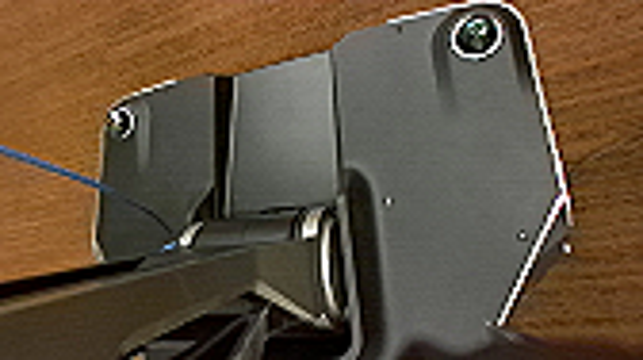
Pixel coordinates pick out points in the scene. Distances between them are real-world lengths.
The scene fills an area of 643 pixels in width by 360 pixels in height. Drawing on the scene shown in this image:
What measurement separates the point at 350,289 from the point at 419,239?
95 mm

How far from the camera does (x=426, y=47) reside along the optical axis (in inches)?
16.74

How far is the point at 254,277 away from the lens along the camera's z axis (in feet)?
0.845

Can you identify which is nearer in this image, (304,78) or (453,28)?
(453,28)

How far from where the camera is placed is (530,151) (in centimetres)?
37.3

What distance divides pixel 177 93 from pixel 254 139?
150mm

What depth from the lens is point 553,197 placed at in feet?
1.174

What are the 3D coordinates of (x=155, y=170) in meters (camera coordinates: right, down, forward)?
(-0.259, -0.015, 0.542)

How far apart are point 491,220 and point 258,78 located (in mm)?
400

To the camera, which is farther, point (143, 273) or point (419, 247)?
point (419, 247)

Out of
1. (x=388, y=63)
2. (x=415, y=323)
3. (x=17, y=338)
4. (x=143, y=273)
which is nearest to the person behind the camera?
(x=17, y=338)

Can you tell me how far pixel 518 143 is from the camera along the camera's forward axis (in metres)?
0.378

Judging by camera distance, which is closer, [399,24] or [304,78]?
[399,24]

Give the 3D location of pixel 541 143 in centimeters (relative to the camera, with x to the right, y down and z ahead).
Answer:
(23.7, -3.9, 37.1)

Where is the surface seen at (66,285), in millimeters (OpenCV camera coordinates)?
(-125, 52, 170)

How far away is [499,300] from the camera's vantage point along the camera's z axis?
1.164 feet

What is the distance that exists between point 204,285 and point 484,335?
27.7 centimetres

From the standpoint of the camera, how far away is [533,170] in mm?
369

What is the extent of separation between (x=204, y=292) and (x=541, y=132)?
0.369 metres

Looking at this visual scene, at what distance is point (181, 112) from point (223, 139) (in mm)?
84

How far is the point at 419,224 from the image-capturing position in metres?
0.390

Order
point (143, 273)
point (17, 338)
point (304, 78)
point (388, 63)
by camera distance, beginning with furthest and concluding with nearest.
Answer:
point (304, 78) → point (388, 63) → point (143, 273) → point (17, 338)

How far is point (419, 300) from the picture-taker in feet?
1.228
